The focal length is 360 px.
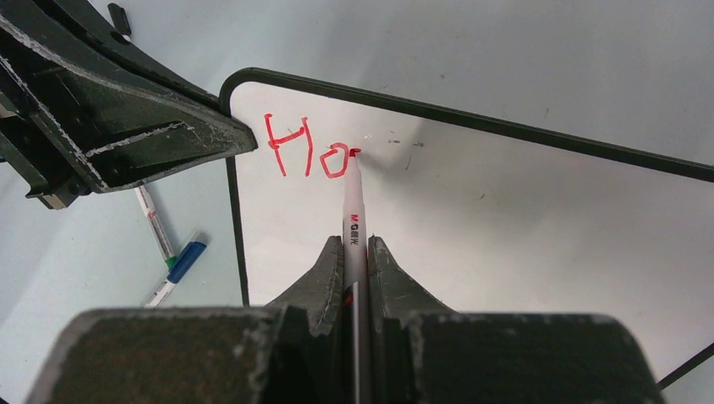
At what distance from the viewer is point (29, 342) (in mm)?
330

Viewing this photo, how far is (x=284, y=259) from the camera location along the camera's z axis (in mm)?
247

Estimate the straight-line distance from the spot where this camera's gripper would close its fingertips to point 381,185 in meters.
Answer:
0.053

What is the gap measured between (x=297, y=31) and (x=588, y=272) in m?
0.342

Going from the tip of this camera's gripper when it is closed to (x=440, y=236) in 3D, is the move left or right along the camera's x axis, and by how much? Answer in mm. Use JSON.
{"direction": "right", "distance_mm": 46}

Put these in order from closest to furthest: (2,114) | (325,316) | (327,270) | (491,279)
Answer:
(325,316), (327,270), (2,114), (491,279)

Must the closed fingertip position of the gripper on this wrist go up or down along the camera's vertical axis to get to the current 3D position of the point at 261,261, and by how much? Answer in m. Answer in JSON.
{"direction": "down", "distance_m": 0.023}

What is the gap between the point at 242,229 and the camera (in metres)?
0.238

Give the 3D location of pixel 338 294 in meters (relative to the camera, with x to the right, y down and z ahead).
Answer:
(-0.005, 0.022, 0.089)

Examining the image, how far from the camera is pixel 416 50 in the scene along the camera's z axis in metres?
0.366

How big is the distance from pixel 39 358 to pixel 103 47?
0.314m

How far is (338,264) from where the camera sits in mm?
109

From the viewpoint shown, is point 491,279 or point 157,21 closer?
point 491,279

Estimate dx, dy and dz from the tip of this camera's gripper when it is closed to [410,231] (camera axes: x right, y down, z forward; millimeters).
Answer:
(29, -2, 57)

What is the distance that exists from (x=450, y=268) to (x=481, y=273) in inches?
0.72

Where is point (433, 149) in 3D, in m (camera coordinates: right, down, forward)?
(0.035, -0.026, 0.174)

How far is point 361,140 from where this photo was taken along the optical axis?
180mm

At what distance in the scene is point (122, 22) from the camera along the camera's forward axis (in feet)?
1.260

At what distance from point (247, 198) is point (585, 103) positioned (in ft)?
1.065

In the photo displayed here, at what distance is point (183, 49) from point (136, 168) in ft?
0.811

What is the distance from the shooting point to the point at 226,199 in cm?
34.6

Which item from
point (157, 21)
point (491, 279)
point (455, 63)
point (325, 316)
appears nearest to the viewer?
point (325, 316)

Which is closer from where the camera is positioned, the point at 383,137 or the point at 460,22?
the point at 383,137

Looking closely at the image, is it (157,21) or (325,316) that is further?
(157,21)

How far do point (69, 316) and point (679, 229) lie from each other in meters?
0.460

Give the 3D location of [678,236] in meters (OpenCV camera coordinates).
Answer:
(0.153, 0.016, 0.173)

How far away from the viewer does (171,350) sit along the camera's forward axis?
0.105 ft
